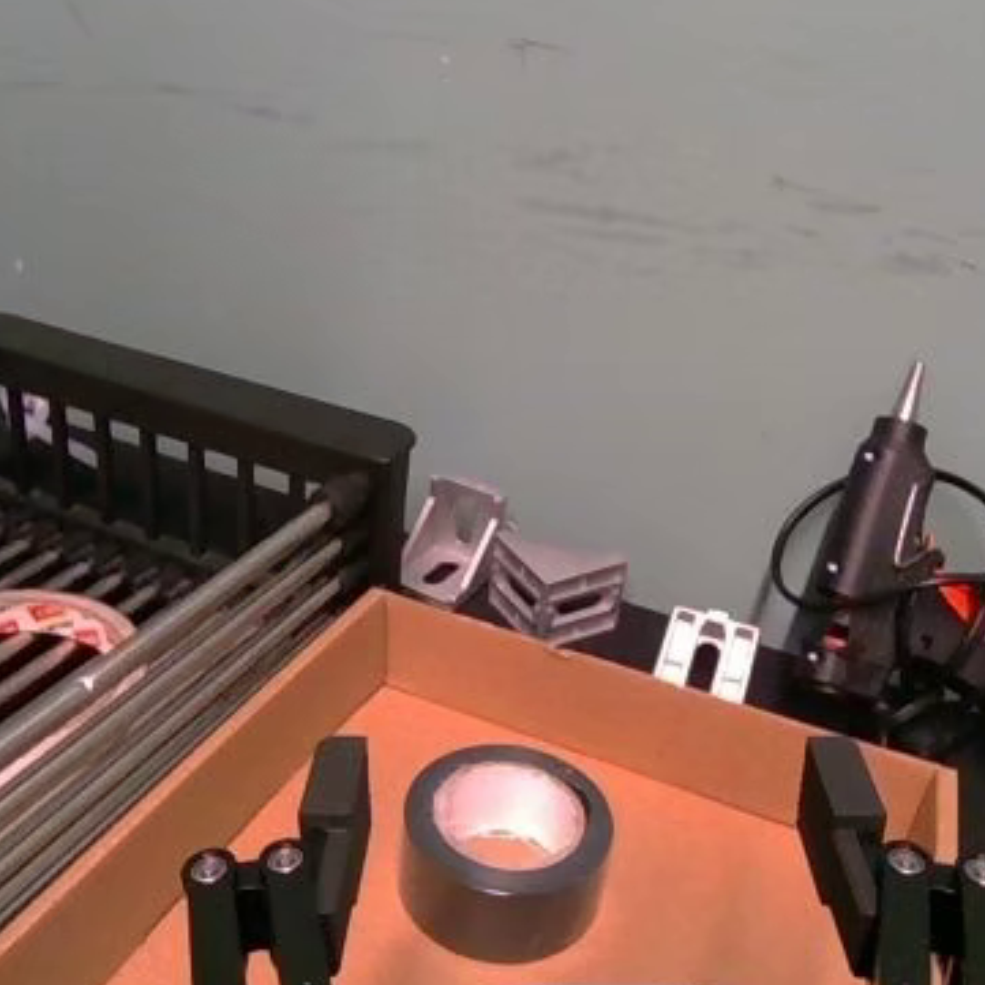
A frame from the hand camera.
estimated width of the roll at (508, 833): 55 mm
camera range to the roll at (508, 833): 327 mm
